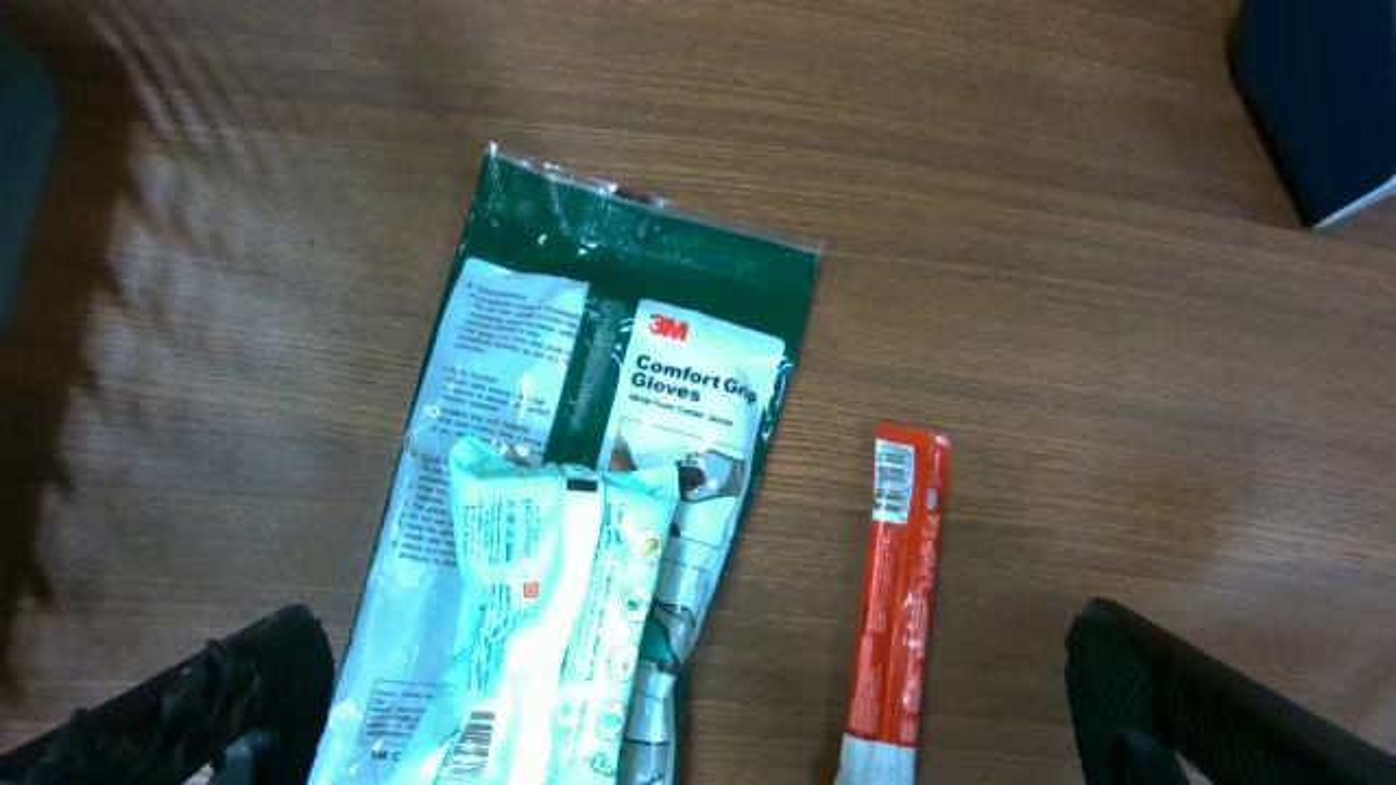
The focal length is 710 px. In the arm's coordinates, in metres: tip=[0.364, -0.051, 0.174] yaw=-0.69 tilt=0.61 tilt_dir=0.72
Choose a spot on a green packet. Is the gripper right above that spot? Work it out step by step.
Green packet: pixel (618, 334)
Where the gripper would land: (647, 554)
Gap right in the image ~ -0.012 m
Gap up in the image ~ 0.081 m
Image right, in the arm's axes = (cos(yaw), sin(yaw)) = (cos(-0.69), sin(-0.69)) = (0.771, -0.637)
Image up, in the arm's axes = (-sin(yaw), cos(yaw)) = (0.637, 0.771)
Move = gap right * image right + gap up * image up = -0.012 * (0.771, -0.637) + 0.081 * (0.637, 0.771) = (0.042, 0.070) m
Target = tip + move = (0.364, -0.051) + (0.042, 0.070) = (0.406, 0.019) m
Length of the move = sqrt(0.042**2 + 0.070**2) = 0.082 m
Lined up (within 0.02 m)? 0.082 >= 0.02, so no
